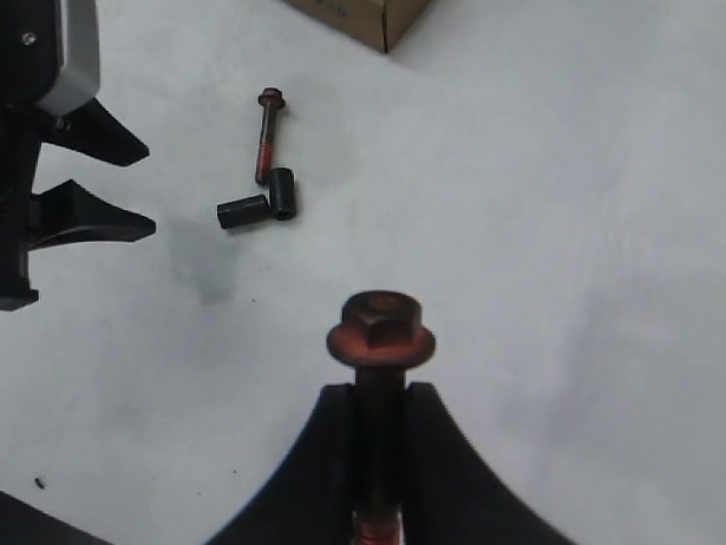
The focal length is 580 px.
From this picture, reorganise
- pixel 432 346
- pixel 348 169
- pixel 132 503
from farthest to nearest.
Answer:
pixel 348 169 → pixel 132 503 → pixel 432 346

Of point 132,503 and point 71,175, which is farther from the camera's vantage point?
point 71,175

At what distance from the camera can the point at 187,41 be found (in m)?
0.47

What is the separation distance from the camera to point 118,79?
46.7 centimetres

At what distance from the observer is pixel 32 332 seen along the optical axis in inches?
15.86

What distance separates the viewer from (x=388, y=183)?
0.42 m

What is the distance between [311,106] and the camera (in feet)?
1.47

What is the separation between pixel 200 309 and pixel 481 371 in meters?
0.19

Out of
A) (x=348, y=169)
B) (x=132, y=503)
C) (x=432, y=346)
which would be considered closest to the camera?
(x=432, y=346)

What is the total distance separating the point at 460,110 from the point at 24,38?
297mm

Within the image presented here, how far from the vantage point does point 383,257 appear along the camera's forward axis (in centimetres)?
40.3

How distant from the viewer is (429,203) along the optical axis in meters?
0.41

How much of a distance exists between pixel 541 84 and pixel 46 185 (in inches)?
14.97

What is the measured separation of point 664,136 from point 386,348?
0.40 meters

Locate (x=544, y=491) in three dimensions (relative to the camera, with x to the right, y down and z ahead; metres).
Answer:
(0.107, 0.129, 0.349)

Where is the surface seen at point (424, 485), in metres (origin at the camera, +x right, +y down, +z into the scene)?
(0.008, 0.029, 0.082)

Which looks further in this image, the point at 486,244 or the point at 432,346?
the point at 486,244

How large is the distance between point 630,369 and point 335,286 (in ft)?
0.65

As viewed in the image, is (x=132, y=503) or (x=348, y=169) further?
(x=348, y=169)

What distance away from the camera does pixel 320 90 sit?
0.45 metres

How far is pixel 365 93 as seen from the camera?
1.469ft

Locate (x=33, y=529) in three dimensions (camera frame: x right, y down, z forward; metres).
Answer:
(-0.196, 0.153, 0.360)

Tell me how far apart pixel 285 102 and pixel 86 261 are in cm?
18.3
